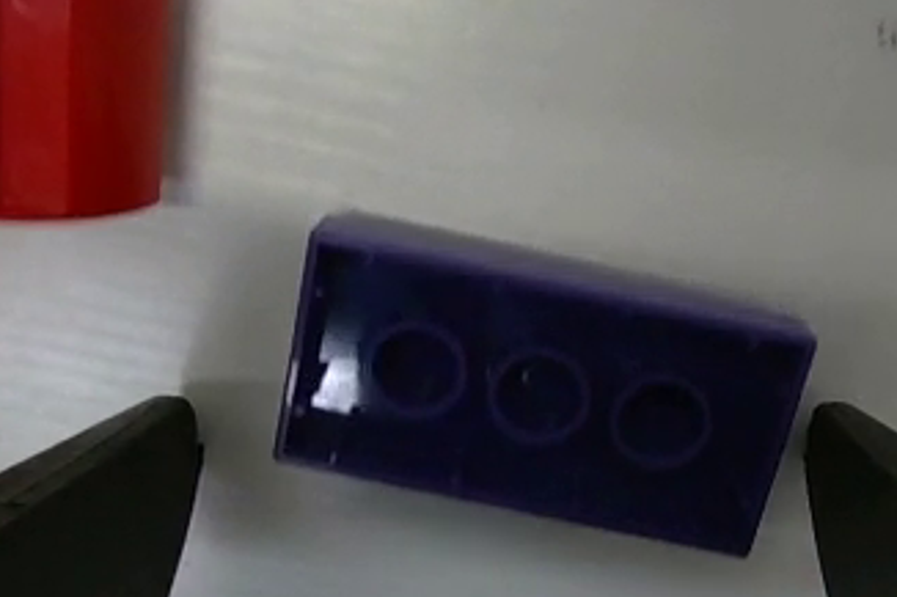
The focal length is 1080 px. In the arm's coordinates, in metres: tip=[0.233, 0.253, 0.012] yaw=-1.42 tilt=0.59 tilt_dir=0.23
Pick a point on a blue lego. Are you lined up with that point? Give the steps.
Blue lego: at (469, 367)
Where the gripper would land: (496, 427)
Offset right in the image: about -0.002 m
Offset up in the image: about 0.012 m
Image right, in the arm's axes = (cos(yaw), sin(yaw)) = (cos(-1.42), sin(-1.42)) = (0.150, -0.989)
Image up, in the arm's axes = (-sin(yaw), cos(yaw)) = (0.989, 0.150)
Move = offset right * image right + offset up * image up = -0.002 * (0.150, -0.989) + 0.012 * (0.989, 0.150) = (0.012, 0.004) m
Goal = tip + move = (0.233, 0.253) + (0.012, 0.004) = (0.245, 0.257) m
Length of the move = sqrt(0.012^2 + 0.004^2) = 0.013 m
Lined up (within 0.02 m)? 0.013 < 0.02, so yes
